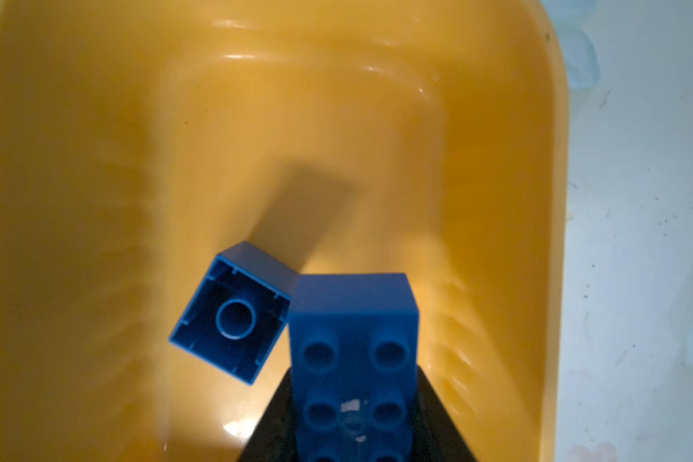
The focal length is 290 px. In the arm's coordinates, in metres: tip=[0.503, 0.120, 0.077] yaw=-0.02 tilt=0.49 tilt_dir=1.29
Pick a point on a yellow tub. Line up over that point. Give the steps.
Yellow tub: pixel (315, 98)
Where the gripper would land: (347, 380)
Offset right in the picture ≈ -0.009 m
Offset up in the picture ≈ 0.102 m
Picture right, in the arm's axes = (cos(yaw), sin(yaw)) = (cos(-0.02), sin(-0.02)) = (1.000, -0.020)
Picture up, in the arm's axes = (-sin(yaw), cos(yaw)) = (0.020, 1.000)
Move = offset right · picture right + offset up · picture up = -0.009 · (1.000, -0.020) + 0.102 · (0.020, 1.000) = (-0.007, 0.102) m
Target = tip + move = (0.503, 0.120) + (-0.007, 0.102) = (0.496, 0.222) m
Length of the move = √((-0.007)² + 0.102²) = 0.102 m
Lined up before moving (within 0.02 m)? 0.102 ≥ 0.02, so no
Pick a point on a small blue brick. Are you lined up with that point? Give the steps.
Small blue brick: pixel (228, 328)
Where the gripper would land: (347, 380)
Offset right in the picture ≈ -0.039 m
Offset up in the picture ≈ 0.013 m
Picture right, in the arm's axes = (cos(yaw), sin(yaw)) = (cos(-0.02), sin(-0.02)) = (1.000, -0.020)
Picture up, in the arm's axes = (-sin(yaw), cos(yaw)) = (0.020, 1.000)
Move = offset right · picture right + offset up · picture up = -0.039 · (1.000, -0.020) + 0.013 · (0.020, 1.000) = (-0.039, 0.014) m
Target = tip + move = (0.503, 0.120) + (-0.039, 0.014) = (0.464, 0.134) m
Length of the move = √((-0.039)² + 0.014²) = 0.041 m
Lined up (within 0.02 m)? 0.041 ≥ 0.02, so no
